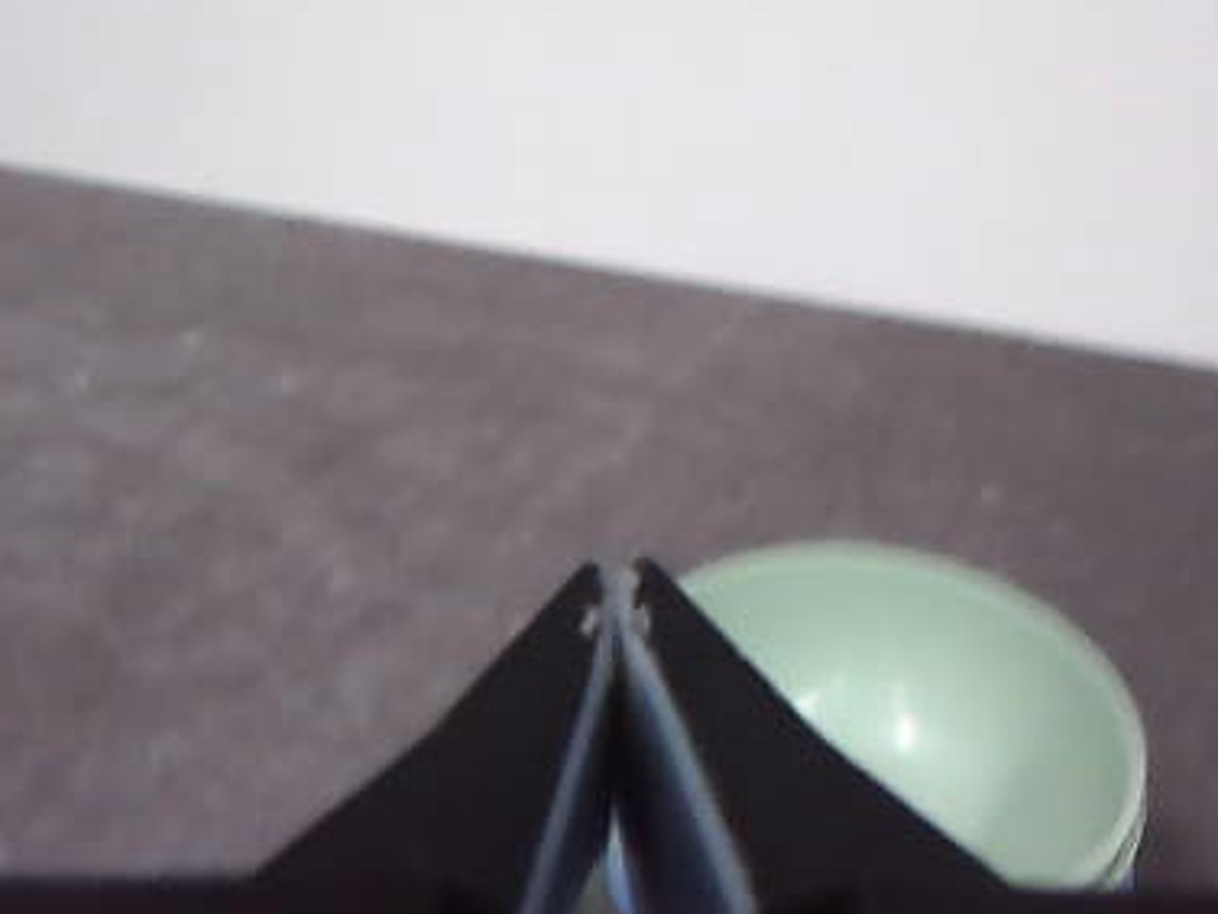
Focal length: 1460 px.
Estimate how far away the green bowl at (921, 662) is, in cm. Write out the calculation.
True size ≈ 12.4 cm
Opposite edges: (778, 548), (1138, 829)
Size in pixels = √((1138 - 778)² + (829 - 548)²) = 457 px
Distance = focal length · true size / size in pixels = 1460 · 12.4 / 457 = 39.6 cm
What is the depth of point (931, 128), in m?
0.756
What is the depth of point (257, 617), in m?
0.540
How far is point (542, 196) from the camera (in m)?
0.856
